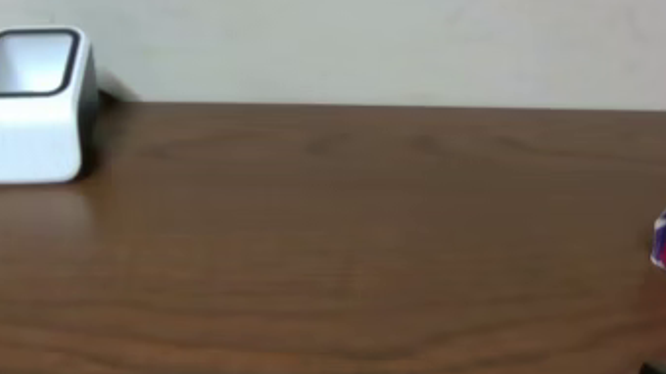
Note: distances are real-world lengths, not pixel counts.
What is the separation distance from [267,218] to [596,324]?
0.711 feet

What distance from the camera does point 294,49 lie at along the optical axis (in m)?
0.59

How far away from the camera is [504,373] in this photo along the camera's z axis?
0.33 meters

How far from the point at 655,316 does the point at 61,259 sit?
35.7 cm

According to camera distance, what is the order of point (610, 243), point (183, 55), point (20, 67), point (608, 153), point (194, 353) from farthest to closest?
point (183, 55) > point (608, 153) > point (20, 67) > point (610, 243) > point (194, 353)

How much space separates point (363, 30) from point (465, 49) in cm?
9.5

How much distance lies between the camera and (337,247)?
16.40 inches

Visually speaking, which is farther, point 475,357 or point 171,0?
point 171,0

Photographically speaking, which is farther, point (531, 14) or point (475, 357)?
point (531, 14)

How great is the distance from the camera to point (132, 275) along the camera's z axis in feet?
1.25

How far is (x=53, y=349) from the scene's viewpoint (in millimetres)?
326

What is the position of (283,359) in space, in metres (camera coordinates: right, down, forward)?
(-0.026, 0.090, 0.328)

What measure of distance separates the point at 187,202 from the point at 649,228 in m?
0.33

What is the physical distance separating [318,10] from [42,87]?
0.800 feet

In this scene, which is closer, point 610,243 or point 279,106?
point 610,243

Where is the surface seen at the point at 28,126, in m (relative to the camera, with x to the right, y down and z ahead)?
(-0.218, -0.043, 0.441)

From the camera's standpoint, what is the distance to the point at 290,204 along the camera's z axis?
461 millimetres

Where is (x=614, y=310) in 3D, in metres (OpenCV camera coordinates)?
(0.161, 0.071, 0.374)

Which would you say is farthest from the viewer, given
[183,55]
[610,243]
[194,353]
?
[183,55]

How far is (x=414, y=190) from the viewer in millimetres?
484

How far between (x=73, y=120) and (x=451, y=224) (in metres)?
0.28

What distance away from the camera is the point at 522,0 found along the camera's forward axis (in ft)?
1.87

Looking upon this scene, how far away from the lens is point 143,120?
576 mm
